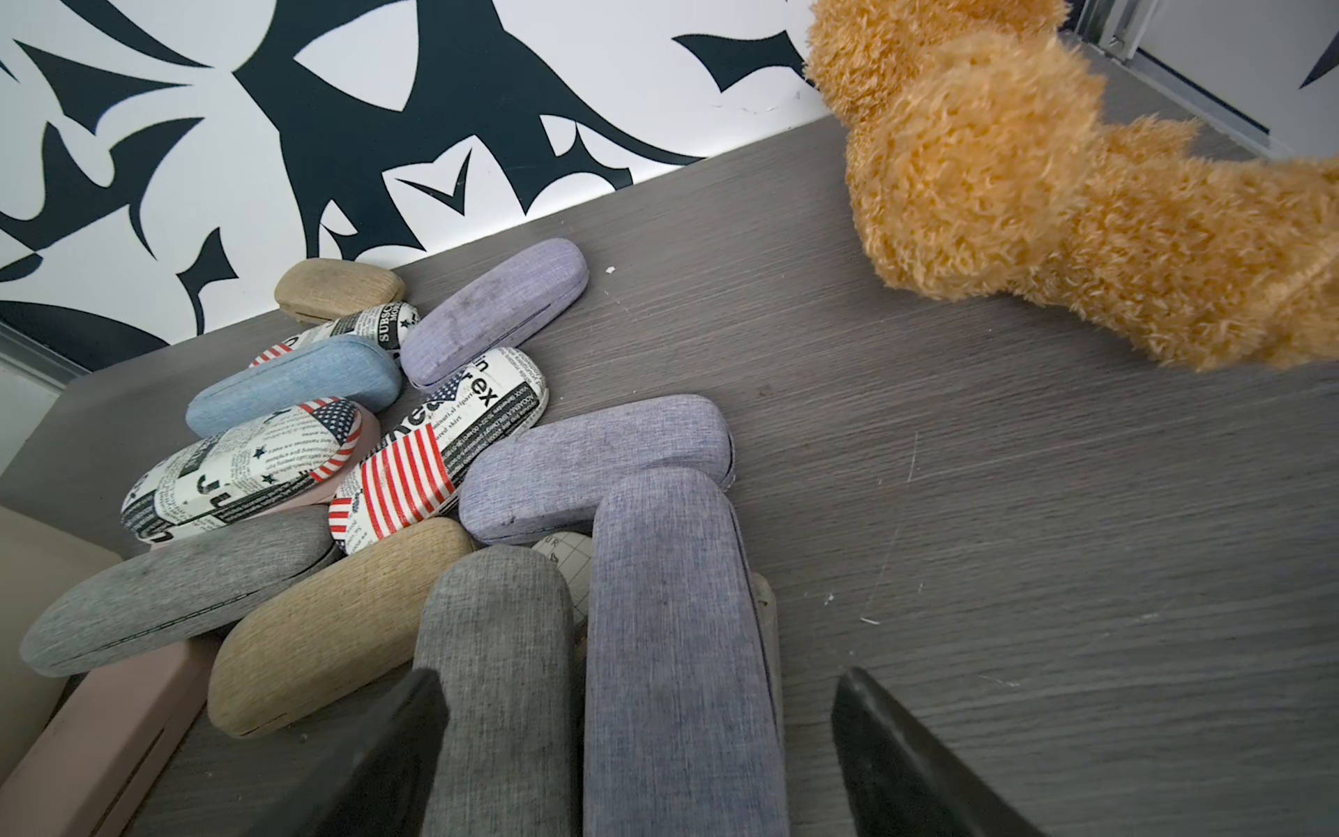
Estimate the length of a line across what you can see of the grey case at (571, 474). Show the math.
Actual span ~ 15.3 cm
Edge pixels: (460, 506), (728, 430)
Span in pixels = sqrt((728 - 460)**2 + (506 - 430)**2) = 279 px
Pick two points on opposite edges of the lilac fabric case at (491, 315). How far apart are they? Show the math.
Actual span ~ 15.4 cm
Edge pixels: (405, 372), (582, 256)
Span in pixels = sqrt((582 - 405)**2 + (372 - 256)**2) = 212 px
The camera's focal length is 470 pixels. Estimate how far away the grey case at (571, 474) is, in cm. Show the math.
Depth = focal length * actual span / span in pixels = 470 * 15.3 / 279 = 25.8 cm
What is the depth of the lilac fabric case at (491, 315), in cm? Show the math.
Depth = focal length * actual span / span in pixels = 470 * 15.4 / 212 = 34.1 cm
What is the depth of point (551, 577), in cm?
19.0
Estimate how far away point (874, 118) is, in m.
0.25
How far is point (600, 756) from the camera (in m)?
0.15
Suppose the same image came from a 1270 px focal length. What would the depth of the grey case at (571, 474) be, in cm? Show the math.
Depth = focal length * actual span / span in pixels = 1270 * 15.3 / 279 = 69.6 cm
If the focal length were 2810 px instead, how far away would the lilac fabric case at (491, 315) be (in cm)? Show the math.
Depth = focal length * actual span / span in pixels = 2810 * 15.4 / 212 = 204.1 cm
